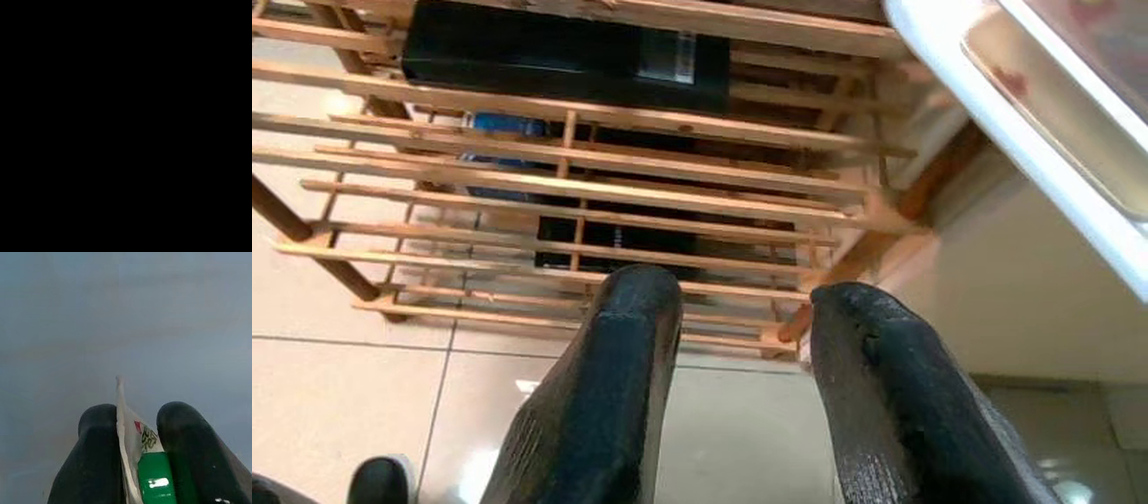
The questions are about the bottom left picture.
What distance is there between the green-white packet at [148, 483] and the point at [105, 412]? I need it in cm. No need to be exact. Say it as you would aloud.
two centimetres
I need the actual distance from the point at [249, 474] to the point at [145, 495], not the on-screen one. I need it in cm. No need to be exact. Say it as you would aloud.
three centimetres
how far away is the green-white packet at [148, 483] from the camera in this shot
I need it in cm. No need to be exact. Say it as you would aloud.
seven centimetres
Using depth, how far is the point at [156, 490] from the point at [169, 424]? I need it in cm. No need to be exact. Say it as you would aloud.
two centimetres
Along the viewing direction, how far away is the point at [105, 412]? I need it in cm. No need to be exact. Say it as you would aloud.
eight centimetres
